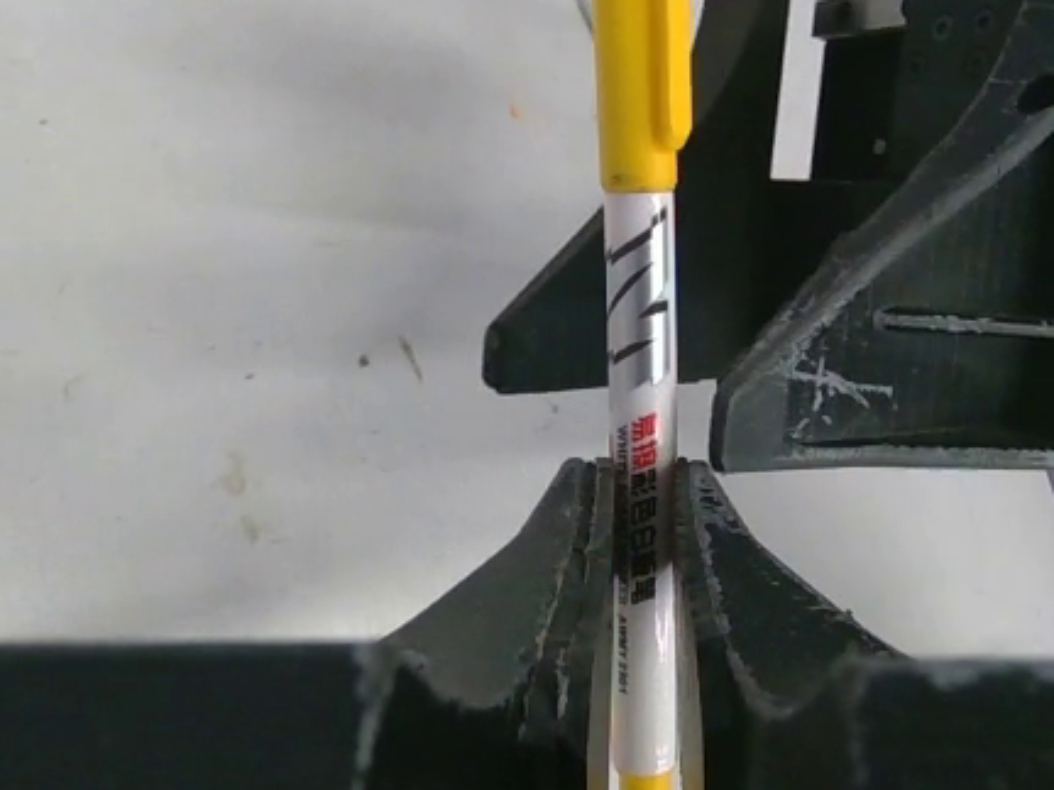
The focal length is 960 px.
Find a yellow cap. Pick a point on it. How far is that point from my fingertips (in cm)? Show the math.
Where the fingertips would meet: at (647, 485), depth: about 14.9 cm
Yellow cap: at (641, 23), depth: about 12.6 cm
Ahead = object depth - fingertip depth = 12.6 - 14.9 = -2.3 cm
Right of the fingertips: about -0.1 cm
Down from the fingertips: about -6.3 cm
Total distance = sqrt(ahead^2 + right^2 + down^2) = sqrt((-2.3)^2 + (-0.1)^2 + (-6.3)^2) = 6.7 cm
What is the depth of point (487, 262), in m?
0.324
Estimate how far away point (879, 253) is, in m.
0.148
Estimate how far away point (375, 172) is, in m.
0.301
